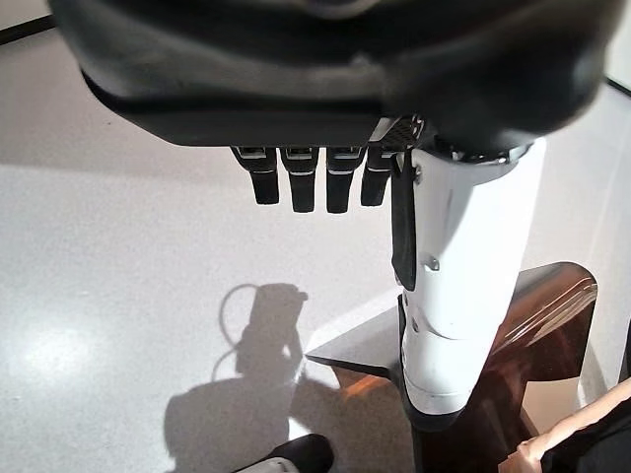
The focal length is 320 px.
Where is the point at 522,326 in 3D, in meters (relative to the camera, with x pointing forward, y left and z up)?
(0.325, -0.200, -0.096)

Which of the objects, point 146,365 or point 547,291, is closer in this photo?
point 547,291

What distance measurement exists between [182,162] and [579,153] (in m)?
1.172

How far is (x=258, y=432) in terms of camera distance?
0.539 metres

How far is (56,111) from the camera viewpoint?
2.526ft

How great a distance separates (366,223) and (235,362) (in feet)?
1.336

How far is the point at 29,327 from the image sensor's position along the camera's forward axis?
1.814 feet

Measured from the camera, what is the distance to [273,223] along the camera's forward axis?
72.0 cm

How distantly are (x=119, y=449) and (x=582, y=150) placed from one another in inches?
54.92

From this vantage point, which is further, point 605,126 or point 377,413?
point 605,126

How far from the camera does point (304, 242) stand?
0.709m

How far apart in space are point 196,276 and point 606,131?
136.5 cm

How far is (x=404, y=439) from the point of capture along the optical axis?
22.67 inches

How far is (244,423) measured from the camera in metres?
0.541

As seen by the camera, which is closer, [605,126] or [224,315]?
[224,315]

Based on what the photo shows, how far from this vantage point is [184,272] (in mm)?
639

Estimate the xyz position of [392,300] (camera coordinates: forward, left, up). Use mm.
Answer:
(685, -146, -146)

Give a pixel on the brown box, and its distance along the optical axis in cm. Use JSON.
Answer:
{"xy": [553, 314], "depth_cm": 34.5}
